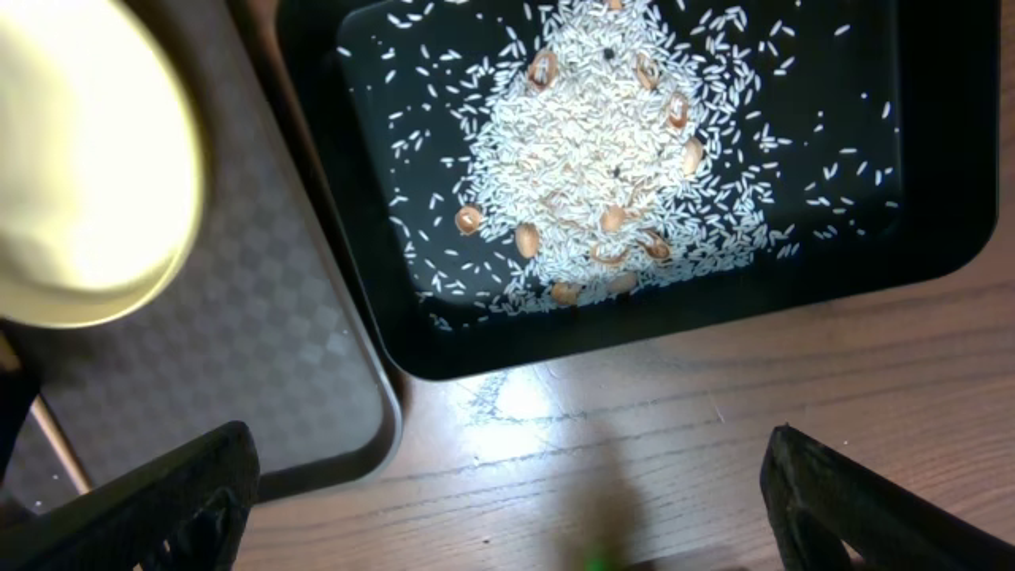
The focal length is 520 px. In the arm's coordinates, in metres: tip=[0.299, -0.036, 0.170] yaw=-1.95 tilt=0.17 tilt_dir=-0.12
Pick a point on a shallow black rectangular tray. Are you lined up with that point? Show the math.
Shallow black rectangular tray: at (946, 70)
Spot straight below the gripper: (519, 260)
Offset right in the picture ≈ 0.178 m
Offset up in the picture ≈ 0.089 m
Picture right, in the arm's axes = (cos(yaw), sin(yaw)) = (cos(-1.95), sin(-1.95)) = (-0.370, -0.929)
Picture up, in the arm's axes = (-sin(yaw), cos(yaw)) = (0.929, -0.370)
Move = offset right × picture right + offset up × picture up = 0.178 × (-0.370, -0.929) + 0.089 × (0.929, -0.370) = (0.017, -0.198) m
New position = tip + move = (0.299, -0.036) + (0.017, -0.198) = (0.316, -0.234) m
Distance to move = √(0.017² + (-0.198)²) = 0.199 m
Lined up (within 0.02 m)? 0.199 ≥ 0.02, so no
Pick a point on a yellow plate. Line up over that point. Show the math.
Yellow plate: at (100, 135)
Spot straight below the gripper: (519, 260)
Offset right in the picture ≈ -0.217 m
Offset up in the picture ≈ 0.063 m
Picture right, in the arm's axes = (cos(yaw), sin(yaw)) = (cos(-1.95), sin(-1.95)) = (-0.370, -0.929)
Picture up, in the arm's axes = (-sin(yaw), cos(yaw)) = (0.929, -0.370)
Move = offset right × picture right + offset up × picture up = -0.217 × (-0.370, -0.929) + 0.063 × (0.929, -0.370) = (0.139, 0.178) m
New position = tip + move = (0.299, -0.036) + (0.139, 0.178) = (0.438, 0.142) m
Distance to move = √(0.139² + 0.178²) = 0.226 m
Lined up already (within 0.02 m)? 0.226 ≥ 0.02, so no
